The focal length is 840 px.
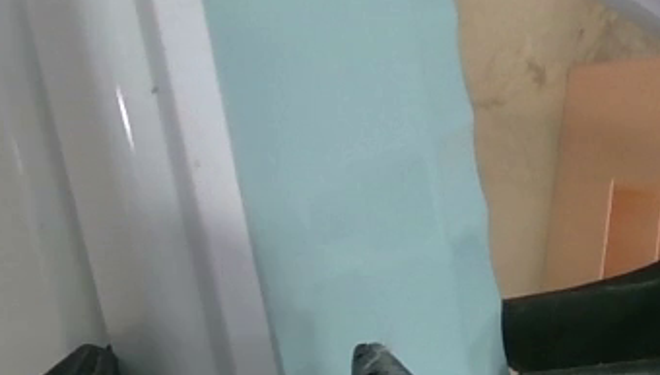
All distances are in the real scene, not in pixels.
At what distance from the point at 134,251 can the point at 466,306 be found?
13.6 centimetres

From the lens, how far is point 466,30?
20.13 inches

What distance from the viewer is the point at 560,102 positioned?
1.900 feet

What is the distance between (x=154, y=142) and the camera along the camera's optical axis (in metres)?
0.128

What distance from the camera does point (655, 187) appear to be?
1.734 feet

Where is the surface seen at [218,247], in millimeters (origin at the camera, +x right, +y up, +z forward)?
(-18, -10, 135)

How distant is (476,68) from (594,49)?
0.445 feet

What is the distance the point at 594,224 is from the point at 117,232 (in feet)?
1.523

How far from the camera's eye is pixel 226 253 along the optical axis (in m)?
0.136

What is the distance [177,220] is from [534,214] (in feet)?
1.506

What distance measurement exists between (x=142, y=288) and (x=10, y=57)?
43 millimetres

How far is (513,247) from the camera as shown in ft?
1.792

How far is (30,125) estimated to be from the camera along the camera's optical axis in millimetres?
136

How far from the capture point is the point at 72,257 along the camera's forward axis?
139 millimetres

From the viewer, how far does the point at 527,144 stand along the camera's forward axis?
0.554 m

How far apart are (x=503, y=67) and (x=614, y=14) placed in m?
0.142

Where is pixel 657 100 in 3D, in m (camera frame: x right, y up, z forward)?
(0.203, 0.054, 0.534)

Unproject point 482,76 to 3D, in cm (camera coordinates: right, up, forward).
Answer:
(9.3, 6.7, 52.4)
